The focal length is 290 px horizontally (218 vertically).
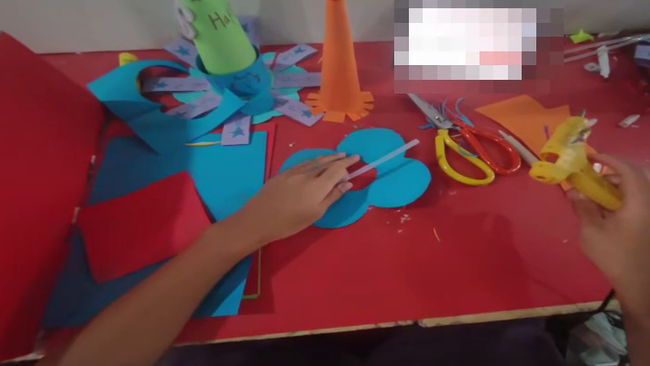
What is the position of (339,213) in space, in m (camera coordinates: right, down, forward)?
(0.018, 0.048, 0.346)

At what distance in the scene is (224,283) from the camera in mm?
306

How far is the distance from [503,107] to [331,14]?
308 mm

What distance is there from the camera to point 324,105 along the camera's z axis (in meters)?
0.433

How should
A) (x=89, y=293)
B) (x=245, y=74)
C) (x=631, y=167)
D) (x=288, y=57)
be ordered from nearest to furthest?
(x=631, y=167) → (x=89, y=293) → (x=245, y=74) → (x=288, y=57)

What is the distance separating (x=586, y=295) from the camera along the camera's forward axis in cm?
29.7

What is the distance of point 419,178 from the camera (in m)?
0.340

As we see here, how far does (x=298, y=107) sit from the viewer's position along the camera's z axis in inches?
17.12

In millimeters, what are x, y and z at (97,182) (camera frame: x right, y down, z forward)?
(-292, 0, 408)

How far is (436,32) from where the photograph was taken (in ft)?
1.916

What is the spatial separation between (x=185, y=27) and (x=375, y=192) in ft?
1.077

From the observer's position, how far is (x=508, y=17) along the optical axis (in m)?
0.530

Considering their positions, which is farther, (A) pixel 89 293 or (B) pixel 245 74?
(B) pixel 245 74

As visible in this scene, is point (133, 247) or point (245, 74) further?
point (245, 74)

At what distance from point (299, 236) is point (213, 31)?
32.5 cm

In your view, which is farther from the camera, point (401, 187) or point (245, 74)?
point (245, 74)

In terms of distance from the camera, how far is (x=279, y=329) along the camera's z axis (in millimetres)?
305

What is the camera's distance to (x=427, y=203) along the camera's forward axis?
355 mm

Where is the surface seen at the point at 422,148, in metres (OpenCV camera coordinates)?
(0.137, -0.062, 0.393)

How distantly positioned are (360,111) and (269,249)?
28.0 centimetres

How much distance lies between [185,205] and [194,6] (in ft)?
0.939

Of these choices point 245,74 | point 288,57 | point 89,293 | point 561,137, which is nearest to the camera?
point 561,137

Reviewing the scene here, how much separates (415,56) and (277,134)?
0.412 metres
